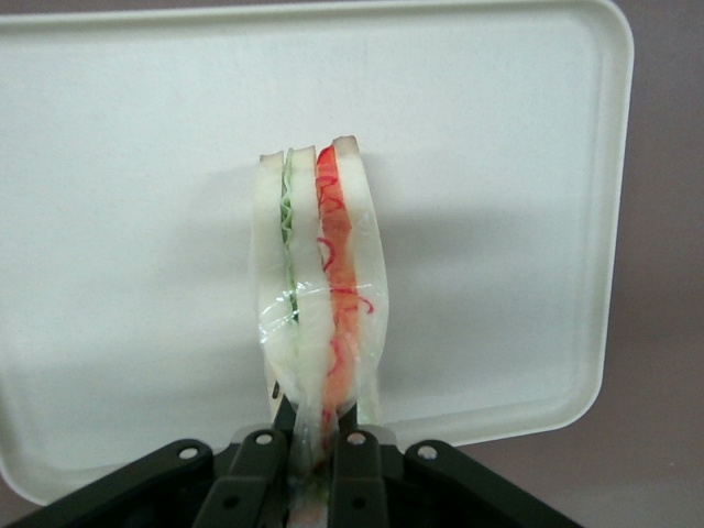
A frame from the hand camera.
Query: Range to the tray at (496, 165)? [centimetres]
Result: 24.7
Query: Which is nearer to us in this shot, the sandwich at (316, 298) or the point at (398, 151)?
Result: sandwich at (316, 298)
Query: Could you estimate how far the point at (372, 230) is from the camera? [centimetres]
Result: 14.6
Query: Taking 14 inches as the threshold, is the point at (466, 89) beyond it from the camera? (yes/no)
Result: No
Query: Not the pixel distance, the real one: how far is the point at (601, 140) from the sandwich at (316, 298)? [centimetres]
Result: 21.4
